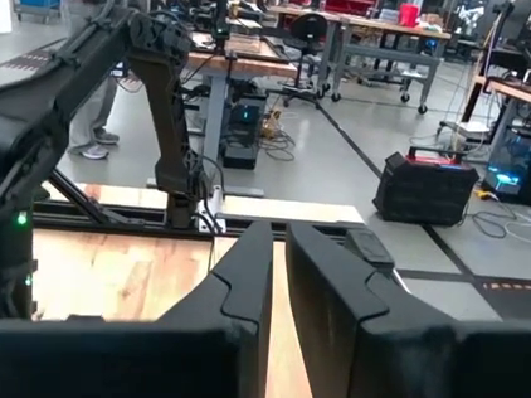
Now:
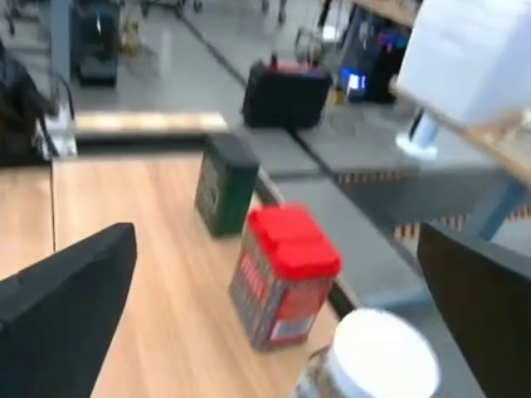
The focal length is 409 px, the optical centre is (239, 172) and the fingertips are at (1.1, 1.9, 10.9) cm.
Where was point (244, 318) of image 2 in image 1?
out of view
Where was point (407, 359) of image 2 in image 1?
out of view
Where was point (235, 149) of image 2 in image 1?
[372, 245]
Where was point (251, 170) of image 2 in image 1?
[387, 267]
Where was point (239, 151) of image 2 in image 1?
[375, 248]
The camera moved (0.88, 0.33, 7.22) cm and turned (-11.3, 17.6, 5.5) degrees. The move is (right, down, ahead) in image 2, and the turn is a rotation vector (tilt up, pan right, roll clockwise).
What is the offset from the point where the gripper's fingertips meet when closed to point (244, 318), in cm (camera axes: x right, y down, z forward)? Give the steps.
Match in image 1: out of view, so can't triangulate
Estimated depth ≈ 29.5 cm
Right of the camera = (x - centre x) × depth / focal length = (244 - 239) × 29.5 / 409 = 0.4 cm
Down from the camera = (y - centre y) × depth / focal length = (318 - 172) × 29.5 / 409 = 10.5 cm
Offset = (right, down, depth) - fingertips = (0.4, 10.5, 29.5) - (1.1, 1.9, 10.9) = (-0.7, 8.6, 18.6) cm
If I closed now, would that point be between the fingertips? no
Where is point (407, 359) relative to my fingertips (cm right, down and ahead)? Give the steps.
Match in image 1: out of view, so can't triangulate
Estimated depth ≈ 17.5 cm
Right of the camera = (x - centre x) × depth / focal length = (407 - 239) × 17.5 / 409 = 7.2 cm
Down from the camera = (y - centre y) × depth / focal length = (359 - 172) × 17.5 / 409 = 8.0 cm
Offset = (right, down, depth) - fingertips = (7.2, 8.0, 17.5) - (1.1, 1.9, 10.9) = (6.1, 6.1, 6.6) cm
If I closed now, would that point be between the fingertips? no
